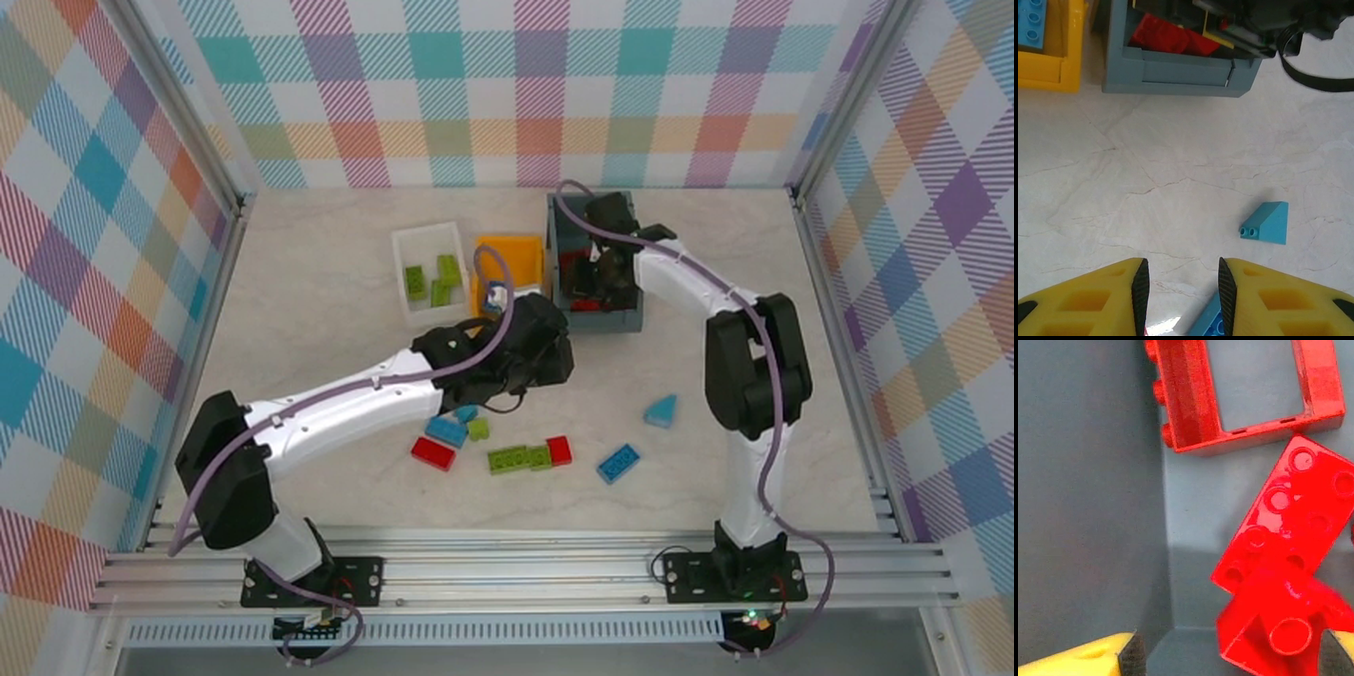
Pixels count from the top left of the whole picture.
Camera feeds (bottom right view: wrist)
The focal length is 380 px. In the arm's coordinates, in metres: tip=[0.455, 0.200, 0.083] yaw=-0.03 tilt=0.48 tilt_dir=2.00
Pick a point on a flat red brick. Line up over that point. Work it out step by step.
Flat red brick: pixel (1296, 514)
Where the gripper would land: (1247, 621)
Error right in the image ≈ 0.014 m
Error up in the image ≈ 0.031 m
Image right, in the arm's axes = (cos(yaw), sin(yaw)) = (cos(-0.03), sin(-0.03)) = (1.000, -0.030)
Image up, in the arm's axes = (-sin(yaw), cos(yaw)) = (0.030, 1.000)
Move = error right × image right + error up × image up = 0.014 × (1.000, -0.030) + 0.031 × (0.030, 1.000) = (0.015, 0.031) m
Goal = tip + move = (0.455, 0.200) + (0.015, 0.031) = (0.470, 0.231) m
Length of the move = √(0.015² + 0.031²) = 0.034 m
Lined up to begin with (within 0.02 m)? 0.034 ≥ 0.02, so no
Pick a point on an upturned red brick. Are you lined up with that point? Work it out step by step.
Upturned red brick: pixel (1286, 628)
Where the gripper would land: (1247, 621)
Error right in the image ≈ 0.012 m
Error up in the image ≈ -0.002 m
Image right, in the arm's axes = (cos(yaw), sin(yaw)) = (cos(-0.03), sin(-0.03)) = (1.000, -0.030)
Image up, in the arm's axes = (-sin(yaw), cos(yaw)) = (0.030, 1.000)
Move = error right × image right + error up × image up = 0.012 × (1.000, -0.030) + (-0.002) × (0.030, 1.000) = (0.012, -0.002) m
Goal = tip + move = (0.455, 0.200) + (0.012, -0.002) = (0.467, 0.198) m
Length of the move = √(0.012² + (-0.002)²) = 0.012 m
Lined up (within 0.02 m)? 0.012 < 0.02, so yes
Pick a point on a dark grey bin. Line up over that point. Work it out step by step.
Dark grey bin: pixel (1039, 471)
Where the gripper would land: (1247, 621)
Error right in the image ≈ -0.045 m
Error up in the image ≈ 0.046 m
Image right, in the arm's axes = (cos(yaw), sin(yaw)) = (cos(-0.03), sin(-0.03)) = (1.000, -0.030)
Image up, in the arm's axes = (-sin(yaw), cos(yaw)) = (0.030, 1.000)
Move = error right × image right + error up × image up = -0.045 × (1.000, -0.030) + 0.046 × (0.030, 1.000) = (-0.044, 0.047) m
Goal = tip + move = (0.455, 0.200) + (-0.044, 0.047) = (0.411, 0.247) m
Length of the move = √((-0.044)² + 0.047²) = 0.064 m
Lined up to begin with (within 0.02 m)? 0.064 ≥ 0.02, so no
